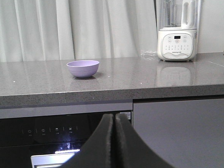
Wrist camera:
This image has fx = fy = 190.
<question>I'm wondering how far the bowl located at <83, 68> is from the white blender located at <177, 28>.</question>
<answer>approximately 55 cm</answer>
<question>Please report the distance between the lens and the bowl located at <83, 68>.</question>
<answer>approximately 72 cm</answer>
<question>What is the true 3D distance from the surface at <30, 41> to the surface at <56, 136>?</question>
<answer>approximately 74 cm</answer>
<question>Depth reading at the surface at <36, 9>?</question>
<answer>approximately 114 cm</answer>
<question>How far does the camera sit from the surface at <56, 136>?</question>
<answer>approximately 69 cm</answer>
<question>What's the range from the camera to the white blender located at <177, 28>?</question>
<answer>approximately 96 cm</answer>
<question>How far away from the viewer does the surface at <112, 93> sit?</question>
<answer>approximately 63 cm</answer>
